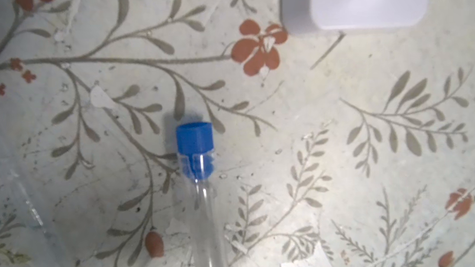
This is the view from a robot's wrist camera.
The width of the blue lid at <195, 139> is 0.5 inches.
